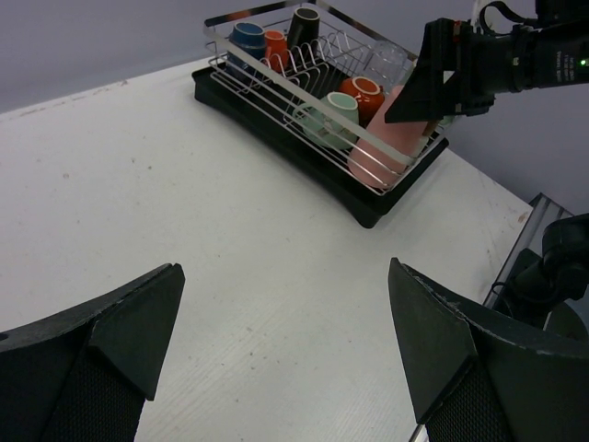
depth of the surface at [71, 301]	386 millimeters
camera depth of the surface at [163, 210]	488 millimeters
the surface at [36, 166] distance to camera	479 millimeters
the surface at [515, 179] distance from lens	765 millimeters
